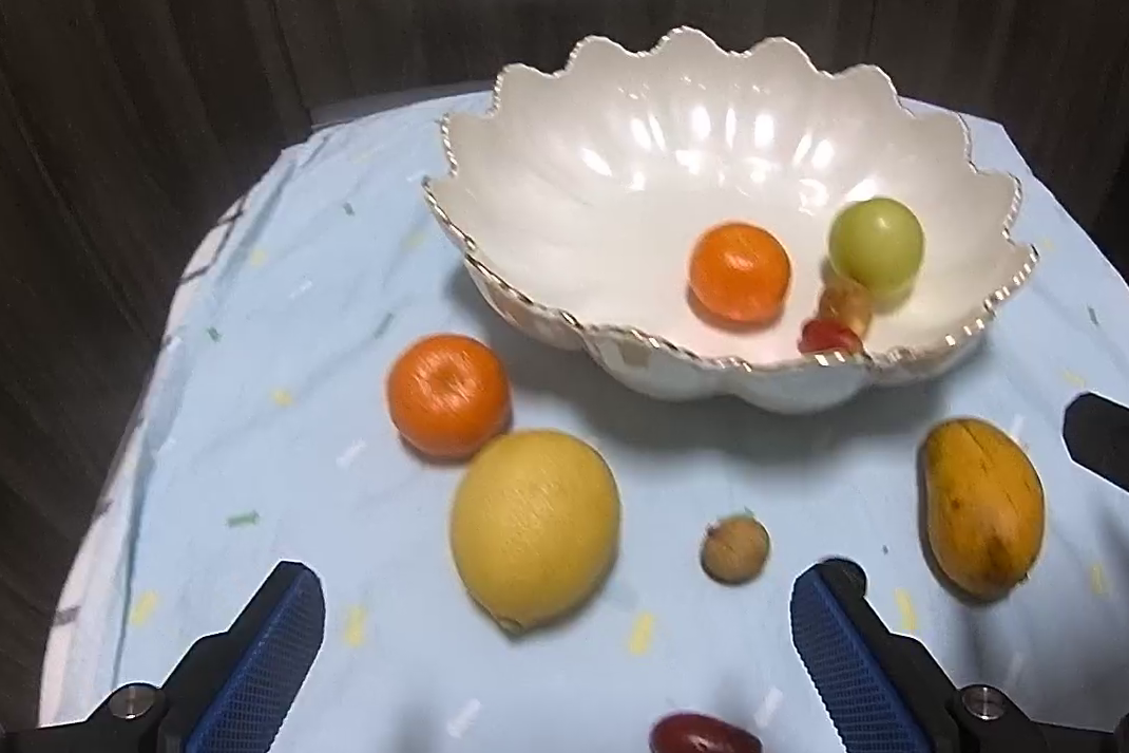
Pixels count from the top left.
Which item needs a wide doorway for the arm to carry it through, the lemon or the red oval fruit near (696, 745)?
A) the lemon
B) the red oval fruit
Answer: A
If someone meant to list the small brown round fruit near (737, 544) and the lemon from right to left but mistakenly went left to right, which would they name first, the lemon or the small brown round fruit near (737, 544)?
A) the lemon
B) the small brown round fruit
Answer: A
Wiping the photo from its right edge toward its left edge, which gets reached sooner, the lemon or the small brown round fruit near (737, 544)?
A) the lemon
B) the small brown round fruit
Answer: B
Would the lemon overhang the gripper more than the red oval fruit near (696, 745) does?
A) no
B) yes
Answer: B
